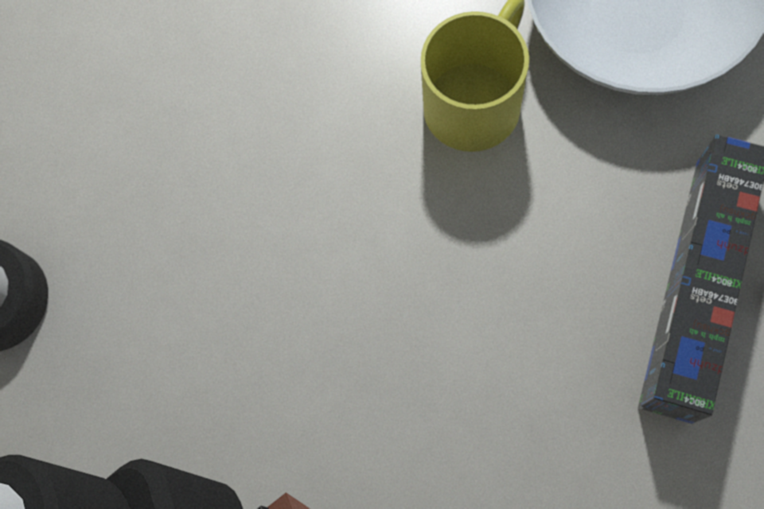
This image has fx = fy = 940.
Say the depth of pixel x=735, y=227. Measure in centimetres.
63.1 cm

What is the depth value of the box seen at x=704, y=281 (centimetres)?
62.2 cm

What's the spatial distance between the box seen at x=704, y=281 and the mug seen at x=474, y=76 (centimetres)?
23.5 cm

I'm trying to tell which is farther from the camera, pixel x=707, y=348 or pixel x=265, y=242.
pixel x=265, y=242

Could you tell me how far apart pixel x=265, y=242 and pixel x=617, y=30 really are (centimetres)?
31.7 cm

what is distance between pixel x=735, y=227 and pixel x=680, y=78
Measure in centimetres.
13.4 cm

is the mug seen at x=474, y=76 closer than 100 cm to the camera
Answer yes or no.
yes

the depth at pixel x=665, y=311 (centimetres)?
65.2 cm

